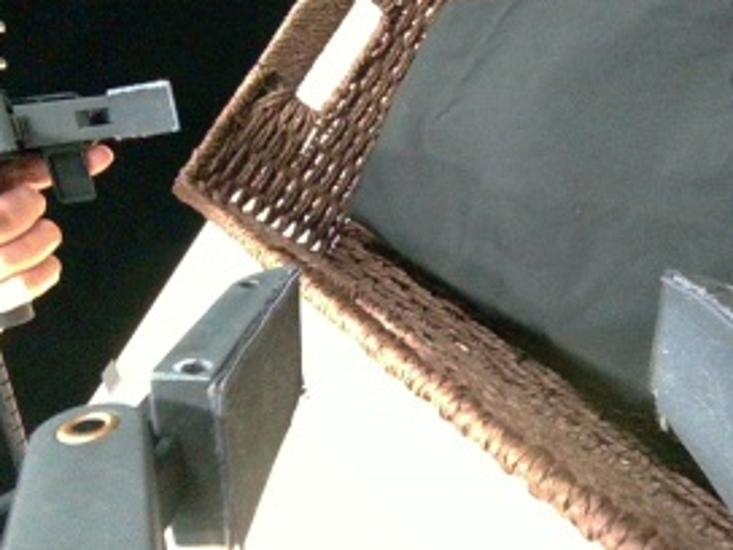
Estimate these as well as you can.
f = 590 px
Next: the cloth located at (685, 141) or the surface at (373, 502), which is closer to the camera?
the cloth located at (685, 141)
